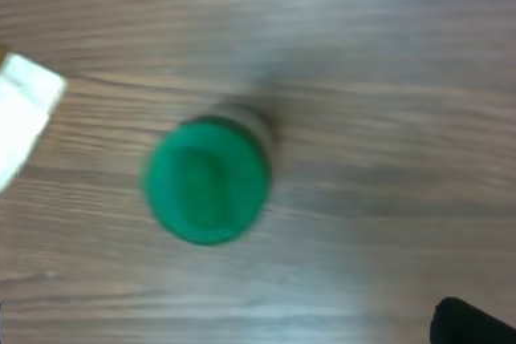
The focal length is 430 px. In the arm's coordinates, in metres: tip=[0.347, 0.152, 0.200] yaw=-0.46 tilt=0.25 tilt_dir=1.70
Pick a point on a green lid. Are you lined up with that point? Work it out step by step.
Green lid: at (207, 170)
Going straight down, the gripper lands at: (261, 176)
Error right in the image: about -0.027 m
Error up in the image: about 0.002 m
Image right, in the arm's axes = (cos(yaw), sin(yaw)) = (cos(-0.46), sin(-0.46)) = (0.896, -0.444)
Image up, in the arm's axes = (-sin(yaw), cos(yaw)) = (0.444, 0.896)
Move = error right * image right + error up * image up = -0.027 * (0.896, -0.444) + 0.002 * (0.444, 0.896) = (-0.023, 0.014) m
New position = tip + move = (0.347, 0.152) + (-0.023, 0.014) = (0.324, 0.166) m
Distance to move = sqrt((-0.023)^2 + 0.014^2) = 0.027 m
Lined up (within 0.02 m)? 0.027 >= 0.02, so no
